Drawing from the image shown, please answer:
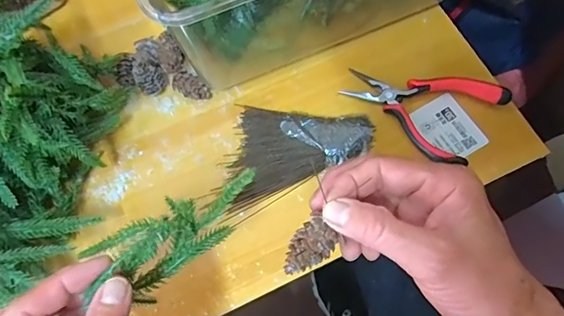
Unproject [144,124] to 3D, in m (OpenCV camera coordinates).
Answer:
(-0.126, -0.031, 0.404)

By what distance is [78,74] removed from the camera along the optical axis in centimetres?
34.7

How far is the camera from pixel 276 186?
0.380 meters

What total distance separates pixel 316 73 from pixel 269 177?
0.365ft

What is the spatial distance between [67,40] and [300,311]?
598 mm

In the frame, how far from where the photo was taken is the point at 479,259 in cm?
20.8

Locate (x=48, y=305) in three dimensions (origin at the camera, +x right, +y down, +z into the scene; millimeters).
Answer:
(-111, 70, 209)

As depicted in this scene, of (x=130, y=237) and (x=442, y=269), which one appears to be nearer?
(x=442, y=269)

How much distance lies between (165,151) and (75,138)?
0.253ft

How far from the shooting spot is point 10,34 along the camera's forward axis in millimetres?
305

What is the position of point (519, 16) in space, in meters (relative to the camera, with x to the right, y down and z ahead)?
(0.300, -0.180, 0.557)

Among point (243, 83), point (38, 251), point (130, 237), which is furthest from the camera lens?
point (243, 83)

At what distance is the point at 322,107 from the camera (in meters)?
0.410

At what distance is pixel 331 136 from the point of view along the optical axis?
0.379 m

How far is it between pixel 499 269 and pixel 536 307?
0.092 feet

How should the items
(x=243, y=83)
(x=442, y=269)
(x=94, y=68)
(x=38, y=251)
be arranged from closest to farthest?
(x=442, y=269) → (x=38, y=251) → (x=94, y=68) → (x=243, y=83)

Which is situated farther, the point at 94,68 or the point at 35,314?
the point at 94,68

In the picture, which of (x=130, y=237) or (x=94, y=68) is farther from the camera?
(x=94, y=68)

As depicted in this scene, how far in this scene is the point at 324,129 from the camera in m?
0.382

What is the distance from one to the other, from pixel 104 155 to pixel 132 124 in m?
0.037

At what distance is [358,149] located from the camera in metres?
0.377

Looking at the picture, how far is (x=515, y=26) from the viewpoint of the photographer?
588 mm

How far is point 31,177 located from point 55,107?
56mm
